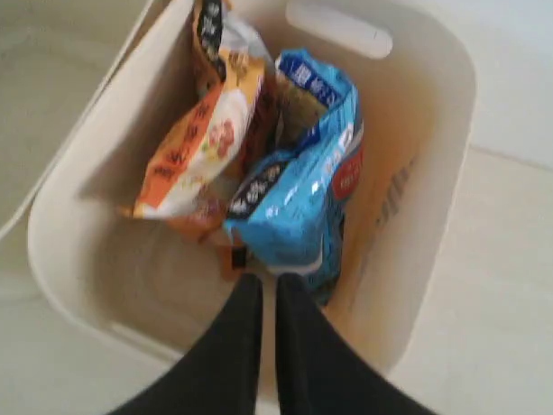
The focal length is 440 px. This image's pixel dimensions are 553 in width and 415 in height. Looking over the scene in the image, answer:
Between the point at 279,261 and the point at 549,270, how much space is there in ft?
0.846

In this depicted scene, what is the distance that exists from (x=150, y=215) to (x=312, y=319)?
0.142 metres

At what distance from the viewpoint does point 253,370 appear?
7.6 centimetres

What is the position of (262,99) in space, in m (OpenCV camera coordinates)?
(-0.008, -0.066, 0.271)

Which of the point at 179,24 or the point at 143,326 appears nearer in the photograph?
the point at 179,24

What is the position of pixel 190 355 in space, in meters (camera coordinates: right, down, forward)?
(-0.015, 0.026, 0.079)

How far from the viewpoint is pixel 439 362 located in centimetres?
34.1

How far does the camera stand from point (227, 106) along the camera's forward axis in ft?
0.781

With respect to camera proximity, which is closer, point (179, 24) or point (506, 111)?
point (179, 24)

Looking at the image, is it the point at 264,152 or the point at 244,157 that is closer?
the point at 244,157

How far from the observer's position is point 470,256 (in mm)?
372

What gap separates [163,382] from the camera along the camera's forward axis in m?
0.070

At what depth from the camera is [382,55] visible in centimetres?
30.2

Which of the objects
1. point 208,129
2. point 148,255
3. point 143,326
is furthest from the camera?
point 148,255

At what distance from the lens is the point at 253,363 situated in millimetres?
78

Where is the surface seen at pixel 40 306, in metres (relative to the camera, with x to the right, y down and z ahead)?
(-0.165, 0.069, 0.317)

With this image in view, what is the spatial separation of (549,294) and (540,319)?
0.94 inches

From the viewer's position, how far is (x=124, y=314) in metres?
0.272

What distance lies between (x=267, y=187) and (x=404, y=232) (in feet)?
0.287

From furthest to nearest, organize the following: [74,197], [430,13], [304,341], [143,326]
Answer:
[143,326] → [430,13] → [74,197] → [304,341]

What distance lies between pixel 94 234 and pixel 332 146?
0.444 feet

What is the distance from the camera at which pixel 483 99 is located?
1.137 ft

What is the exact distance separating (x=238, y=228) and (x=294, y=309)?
126 millimetres
